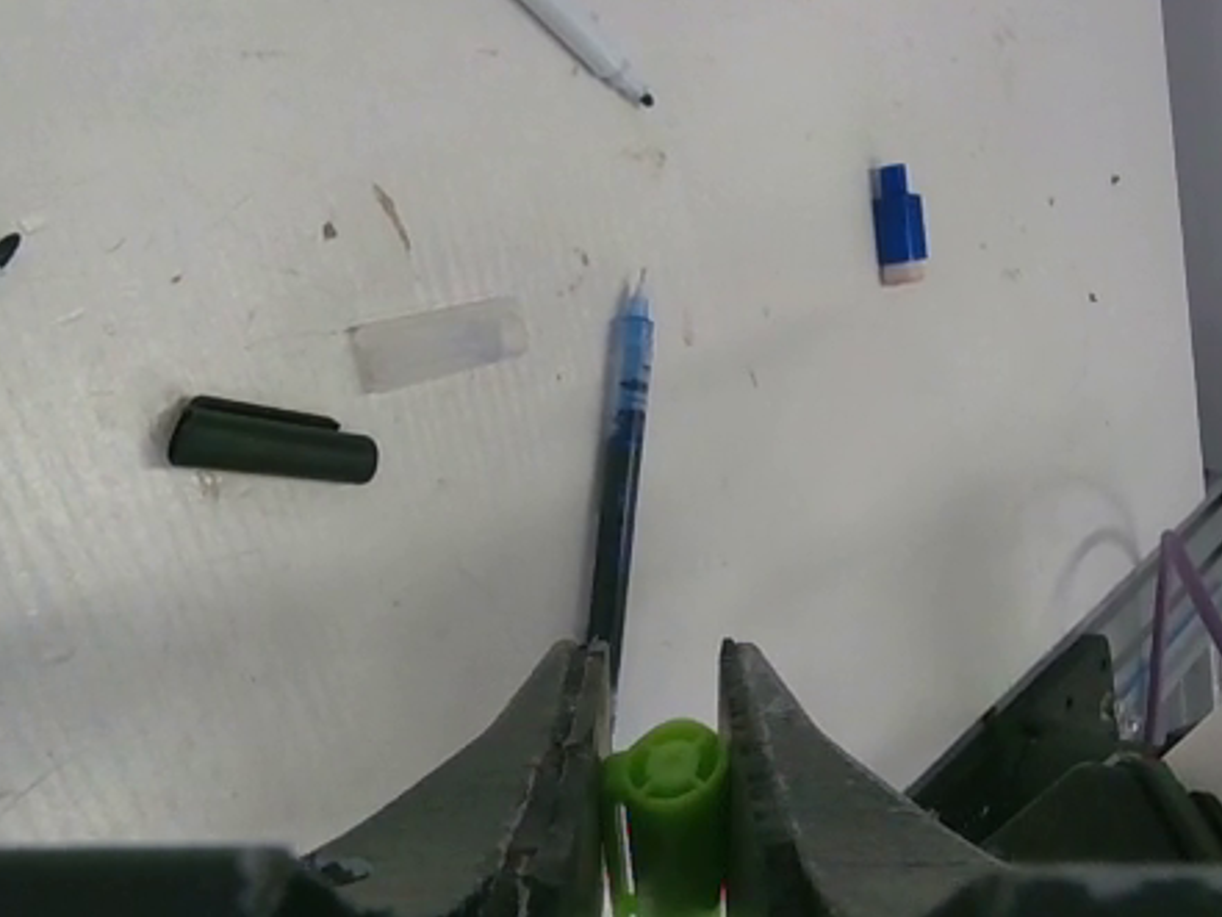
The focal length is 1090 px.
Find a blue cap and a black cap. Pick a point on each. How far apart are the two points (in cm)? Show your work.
Blue cap: at (896, 220), depth ≈ 37.1 cm
Black cap: at (275, 441), depth ≈ 21.4 cm
Offset across the image ≈ 18.0 cm
Depth offset = 37.1 - 21.4 = 15.7 cm
Total distance = √(offset across the image² + depth offset²) = √(18.0² + 15.7²) = 23.9 cm
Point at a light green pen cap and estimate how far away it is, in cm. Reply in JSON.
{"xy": [669, 790], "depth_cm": 12.1}
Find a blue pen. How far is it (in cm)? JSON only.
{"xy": [619, 455], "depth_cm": 28.7}
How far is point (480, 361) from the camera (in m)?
0.259
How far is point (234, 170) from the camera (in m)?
0.216
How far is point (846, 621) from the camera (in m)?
0.373
